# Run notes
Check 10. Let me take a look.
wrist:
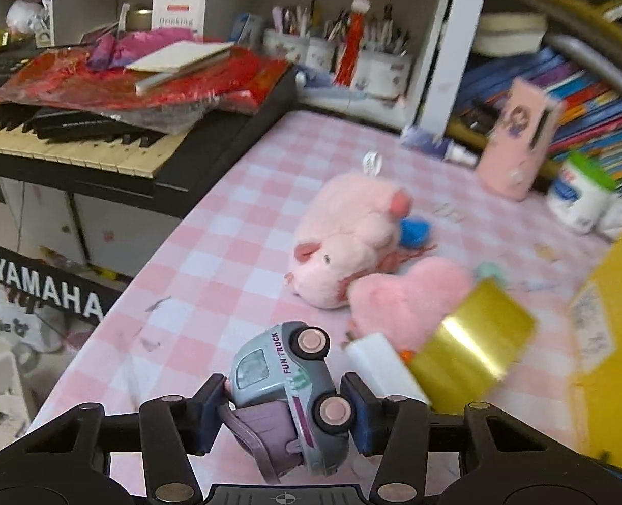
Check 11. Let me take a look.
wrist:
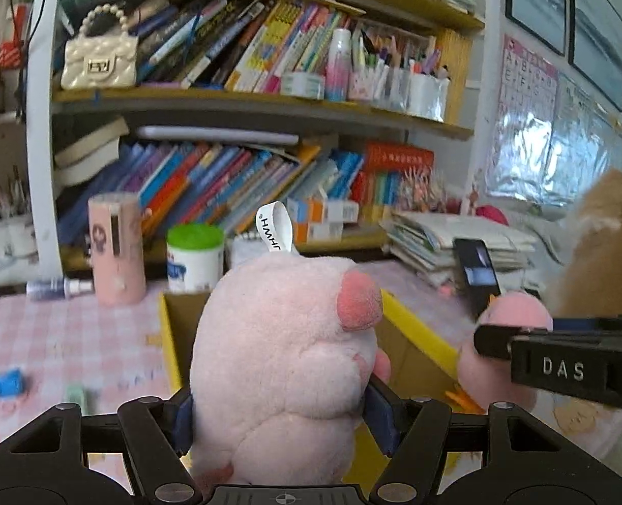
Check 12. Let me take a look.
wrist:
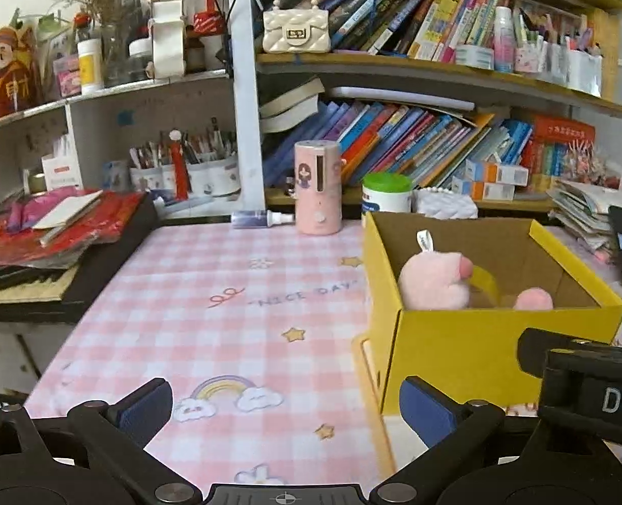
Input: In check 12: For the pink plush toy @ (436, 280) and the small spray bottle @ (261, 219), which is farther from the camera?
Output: the small spray bottle
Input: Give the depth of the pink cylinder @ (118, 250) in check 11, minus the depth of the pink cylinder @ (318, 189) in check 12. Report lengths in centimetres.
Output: -15.0 centimeters
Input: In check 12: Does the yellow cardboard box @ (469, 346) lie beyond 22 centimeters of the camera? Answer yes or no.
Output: yes
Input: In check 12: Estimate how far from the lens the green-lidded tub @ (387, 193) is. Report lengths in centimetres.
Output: 64.9 centimeters
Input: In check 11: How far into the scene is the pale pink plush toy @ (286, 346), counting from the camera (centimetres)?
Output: 11.0 centimeters
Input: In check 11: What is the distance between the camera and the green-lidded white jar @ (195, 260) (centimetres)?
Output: 55.4 centimeters
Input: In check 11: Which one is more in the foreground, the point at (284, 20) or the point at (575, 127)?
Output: the point at (284, 20)
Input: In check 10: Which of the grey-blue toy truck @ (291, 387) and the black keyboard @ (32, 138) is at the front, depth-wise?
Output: the grey-blue toy truck
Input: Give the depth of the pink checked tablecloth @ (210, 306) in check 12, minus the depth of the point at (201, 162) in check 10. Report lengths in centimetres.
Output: 11.0 centimeters
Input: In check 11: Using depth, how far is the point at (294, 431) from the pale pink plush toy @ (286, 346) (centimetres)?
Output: 2.7 centimeters
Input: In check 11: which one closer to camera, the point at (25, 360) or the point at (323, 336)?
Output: the point at (323, 336)
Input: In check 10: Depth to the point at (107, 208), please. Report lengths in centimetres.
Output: 90.3 centimeters
